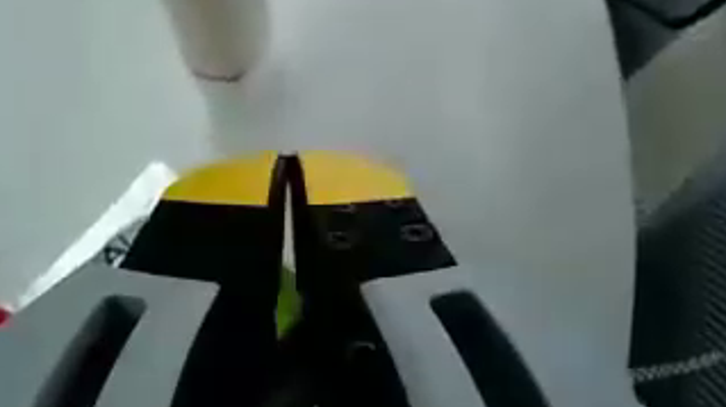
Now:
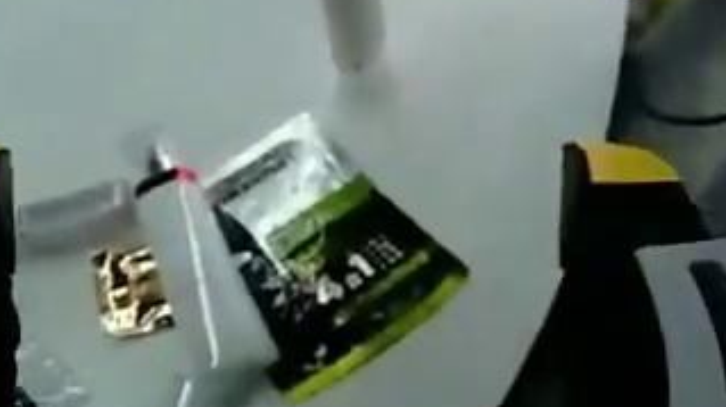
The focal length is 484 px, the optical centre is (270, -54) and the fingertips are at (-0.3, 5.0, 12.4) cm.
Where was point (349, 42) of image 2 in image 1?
[214, 39]
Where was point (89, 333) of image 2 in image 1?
out of view
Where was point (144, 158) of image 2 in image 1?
out of view
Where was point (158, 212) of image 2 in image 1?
out of view
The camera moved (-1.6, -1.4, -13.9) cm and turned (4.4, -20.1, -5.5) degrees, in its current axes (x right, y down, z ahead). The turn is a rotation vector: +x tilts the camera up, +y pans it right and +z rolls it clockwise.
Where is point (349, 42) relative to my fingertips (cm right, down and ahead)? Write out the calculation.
In image 1: (214, 39)
Lens distortion: small
Without the rotation = (214, 39) rotated by (-4.4, 20.1, 5.5) degrees = (376, 83)
Shift in y = 83 − 42 = 41 px
Pixels from centre = 83 − (-54) = 137 px
Depth = (focal length × move down − pixels from centre × move ahead) ÷ shift = (484 × (-1.4) − 137 × (-13.9)) ÷ 41 = (-677.6 − (-1904.3)) ÷ 41 = 1226.7 ÷ 41 = 29.9 cm
Right of the camera ≈ 5.0 cm
Down from the camera ≈ 6.0 cm
From the fingertips = (right, down, depth) − fingertips = (5.0, 6.0, 29.9) − (-0.3, 5.0, 12.4) = (5.3, 1.0, 17.5) cm
Between the fingers? no
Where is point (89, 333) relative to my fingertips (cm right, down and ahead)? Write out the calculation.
In image 1: out of view, so can't triangulate
Estimated depth ≈ 20.2 cm
Right of the camera ≈ -10.7 cm
Down from the camera ≈ 22.9 cm
From the fingertips = (right, down, depth) − fingertips = (-10.7, 22.9, 20.2) − (-0.3, 5.0, 12.4) = (-10.4, 17.9, 7.8) cm
Between the fingers? no
